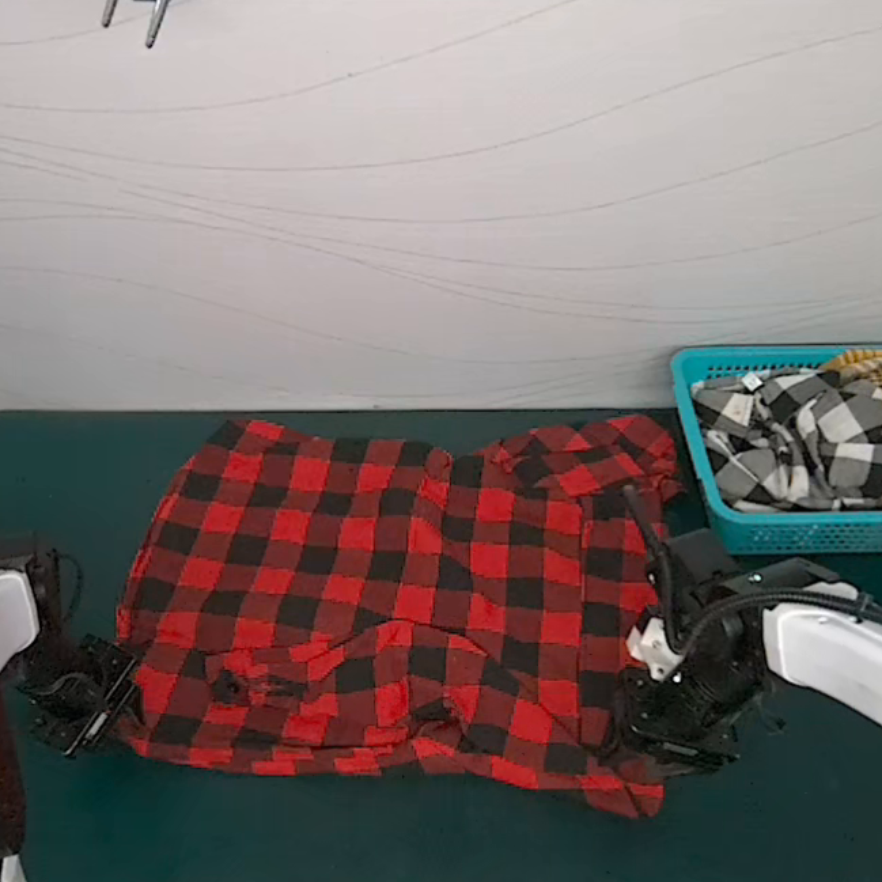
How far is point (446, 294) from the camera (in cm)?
115.5
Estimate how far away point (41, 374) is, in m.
1.232
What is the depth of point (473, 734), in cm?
92.7
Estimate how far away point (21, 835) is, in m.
0.544
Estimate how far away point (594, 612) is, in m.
1.042
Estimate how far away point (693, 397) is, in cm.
115.4
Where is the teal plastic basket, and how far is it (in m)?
(693, 367), 1.179 m
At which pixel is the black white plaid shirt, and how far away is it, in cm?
(773, 439), 112.6 cm
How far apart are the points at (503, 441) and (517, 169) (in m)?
0.319
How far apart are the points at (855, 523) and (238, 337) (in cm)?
72.5
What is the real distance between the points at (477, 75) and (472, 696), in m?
0.591
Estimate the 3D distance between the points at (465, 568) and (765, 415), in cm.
39.2
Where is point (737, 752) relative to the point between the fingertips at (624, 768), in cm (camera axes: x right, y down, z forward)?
7.7, -3.4, -7.5
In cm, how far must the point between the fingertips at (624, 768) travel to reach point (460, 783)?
15.1
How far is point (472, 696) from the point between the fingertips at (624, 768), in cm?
15.6
